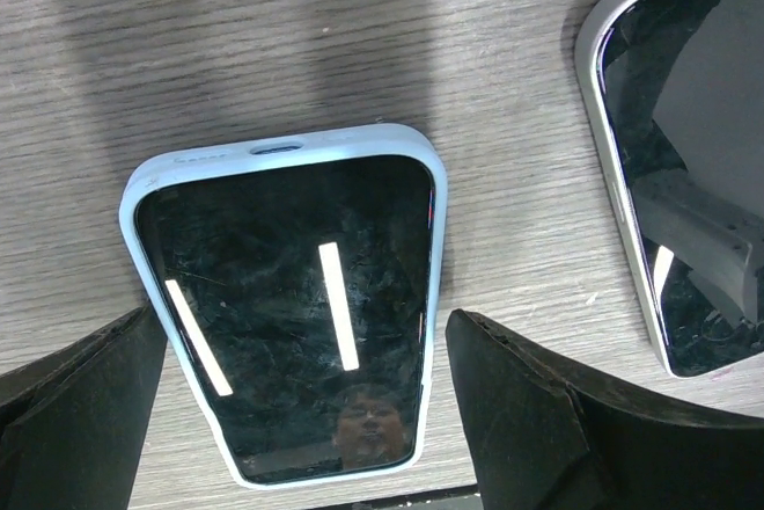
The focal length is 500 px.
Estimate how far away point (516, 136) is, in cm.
12.0
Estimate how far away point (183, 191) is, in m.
0.110
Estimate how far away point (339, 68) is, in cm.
10.6
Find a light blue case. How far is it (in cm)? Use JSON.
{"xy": [291, 315], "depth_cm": 13.8}
